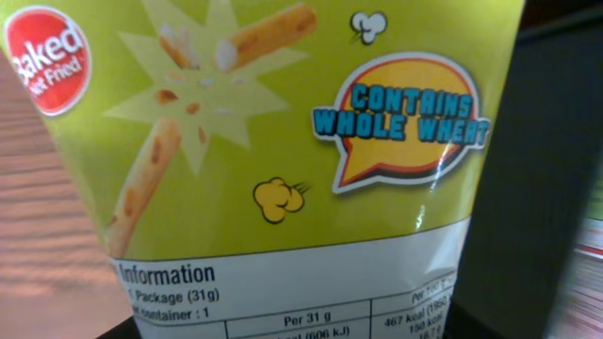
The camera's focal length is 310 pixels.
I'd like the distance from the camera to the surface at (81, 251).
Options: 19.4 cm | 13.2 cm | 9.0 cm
19.4 cm
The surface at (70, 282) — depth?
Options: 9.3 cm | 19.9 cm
19.9 cm
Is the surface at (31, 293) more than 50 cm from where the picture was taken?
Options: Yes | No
No
